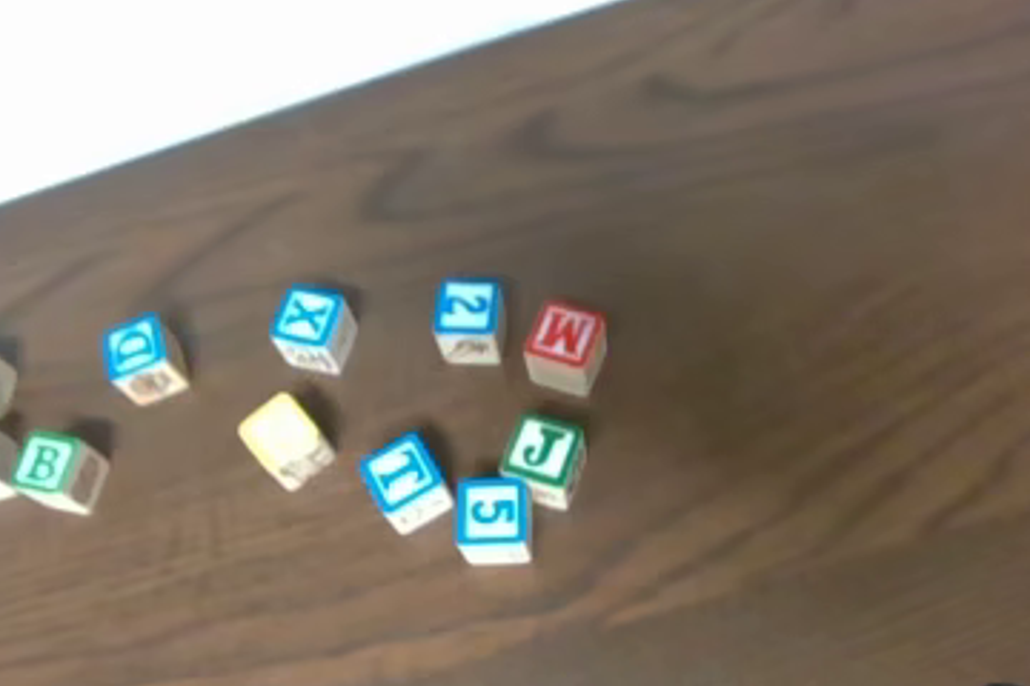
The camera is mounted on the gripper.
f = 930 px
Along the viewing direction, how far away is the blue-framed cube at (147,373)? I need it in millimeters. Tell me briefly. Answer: The blue-framed cube at (147,373) appears at a camera distance of 466mm.
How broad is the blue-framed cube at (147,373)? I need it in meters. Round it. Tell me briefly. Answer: The real-world width of the blue-framed cube at (147,373) is close to 0.04m.
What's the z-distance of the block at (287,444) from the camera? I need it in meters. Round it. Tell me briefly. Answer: Measured from the camera, the block at (287,444) is 0.43m away.
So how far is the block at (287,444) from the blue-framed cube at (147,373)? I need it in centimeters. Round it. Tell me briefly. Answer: Measured in 3D, the distance from the block at (287,444) to the blue-framed cube at (147,373) is 9cm.
